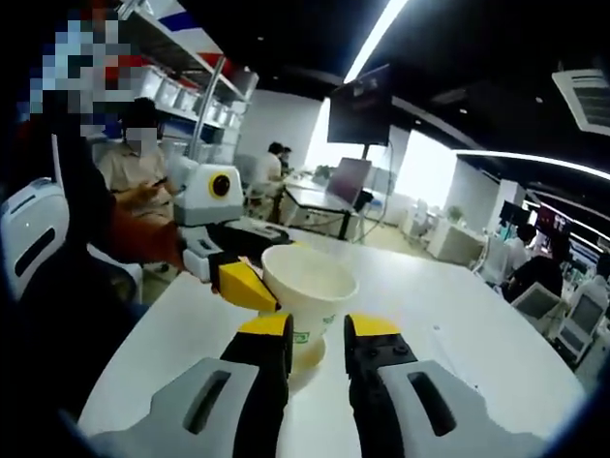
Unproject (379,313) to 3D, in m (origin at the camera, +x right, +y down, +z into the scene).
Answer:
(0.169, 0.197, 0.426)

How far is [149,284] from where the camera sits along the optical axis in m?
1.080

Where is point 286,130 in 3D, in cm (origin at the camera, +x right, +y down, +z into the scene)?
(-47.4, -235.7, 450.8)

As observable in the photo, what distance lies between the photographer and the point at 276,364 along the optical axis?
2.58 inches

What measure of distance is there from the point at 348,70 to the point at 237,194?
3738 mm

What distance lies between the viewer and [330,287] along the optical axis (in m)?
0.163

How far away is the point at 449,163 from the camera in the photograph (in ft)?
14.986

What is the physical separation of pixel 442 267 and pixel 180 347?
1.026 m

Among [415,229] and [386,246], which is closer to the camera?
[386,246]

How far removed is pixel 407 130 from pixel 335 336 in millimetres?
5561

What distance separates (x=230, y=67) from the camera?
2.492 m

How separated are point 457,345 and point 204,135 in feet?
11.846

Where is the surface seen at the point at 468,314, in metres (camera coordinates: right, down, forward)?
(0.506, 0.276, 0.452)

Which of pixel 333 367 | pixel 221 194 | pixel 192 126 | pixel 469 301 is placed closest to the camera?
pixel 221 194

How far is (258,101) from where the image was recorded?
4.303 meters

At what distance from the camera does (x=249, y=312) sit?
345mm

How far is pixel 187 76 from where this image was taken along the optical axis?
1.647m

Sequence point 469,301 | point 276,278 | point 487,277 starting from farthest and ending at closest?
1. point 487,277
2. point 469,301
3. point 276,278

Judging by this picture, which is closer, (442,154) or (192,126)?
(192,126)

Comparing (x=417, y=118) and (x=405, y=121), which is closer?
(x=417, y=118)

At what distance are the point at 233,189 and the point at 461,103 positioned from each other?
396.7 centimetres

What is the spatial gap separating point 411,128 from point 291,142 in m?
3.156

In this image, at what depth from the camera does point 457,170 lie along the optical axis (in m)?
4.565
